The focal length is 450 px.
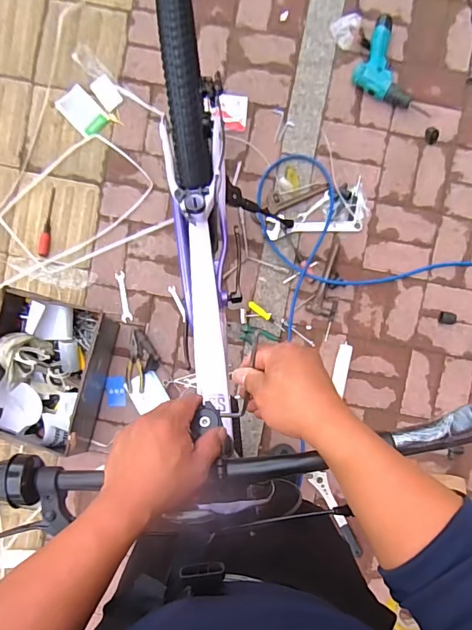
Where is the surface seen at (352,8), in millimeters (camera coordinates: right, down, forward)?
(348, -833, 1578)

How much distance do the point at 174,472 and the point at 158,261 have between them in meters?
1.087

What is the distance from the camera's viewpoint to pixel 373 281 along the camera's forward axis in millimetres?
1385

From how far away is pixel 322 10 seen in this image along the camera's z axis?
1580mm

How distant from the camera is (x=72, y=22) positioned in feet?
5.262

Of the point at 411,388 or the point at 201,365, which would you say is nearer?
the point at 201,365

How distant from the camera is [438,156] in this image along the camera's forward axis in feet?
4.810

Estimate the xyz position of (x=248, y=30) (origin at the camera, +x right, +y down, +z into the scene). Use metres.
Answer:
(0.045, -0.769, 1.574)

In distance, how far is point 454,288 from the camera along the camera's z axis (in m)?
1.375

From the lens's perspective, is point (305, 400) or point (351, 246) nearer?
point (305, 400)

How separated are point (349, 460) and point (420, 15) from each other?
1.589m

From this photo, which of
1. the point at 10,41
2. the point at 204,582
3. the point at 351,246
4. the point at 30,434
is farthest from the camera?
the point at 10,41

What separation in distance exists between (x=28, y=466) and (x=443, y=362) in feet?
3.968

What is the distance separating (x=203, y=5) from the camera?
158.8 centimetres

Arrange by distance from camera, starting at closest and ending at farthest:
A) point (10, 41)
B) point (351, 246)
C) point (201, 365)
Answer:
point (201, 365), point (351, 246), point (10, 41)

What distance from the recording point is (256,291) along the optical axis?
1.406 m

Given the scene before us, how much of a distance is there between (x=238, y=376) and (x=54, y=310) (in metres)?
0.953

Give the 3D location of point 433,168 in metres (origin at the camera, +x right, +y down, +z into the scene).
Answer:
(0.587, -0.386, 1.458)

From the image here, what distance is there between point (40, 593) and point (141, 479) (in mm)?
124

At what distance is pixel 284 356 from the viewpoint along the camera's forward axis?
435 mm

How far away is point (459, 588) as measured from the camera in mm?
284

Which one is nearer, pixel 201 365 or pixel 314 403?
pixel 314 403

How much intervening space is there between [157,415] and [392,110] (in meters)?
1.368
